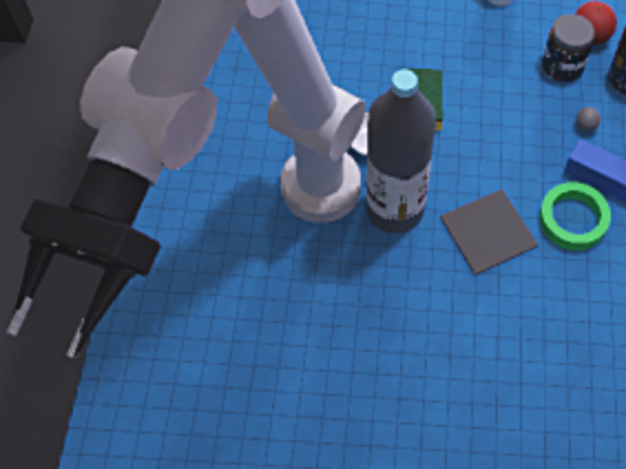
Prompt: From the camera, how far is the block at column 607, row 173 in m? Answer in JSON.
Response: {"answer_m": 1.38}

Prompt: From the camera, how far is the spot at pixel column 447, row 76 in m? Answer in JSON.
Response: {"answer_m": 1.53}

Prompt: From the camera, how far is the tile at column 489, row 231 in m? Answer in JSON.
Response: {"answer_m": 1.38}

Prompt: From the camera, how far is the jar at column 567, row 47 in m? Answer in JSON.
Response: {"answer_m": 1.44}

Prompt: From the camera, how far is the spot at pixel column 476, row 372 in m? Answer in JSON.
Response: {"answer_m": 1.29}

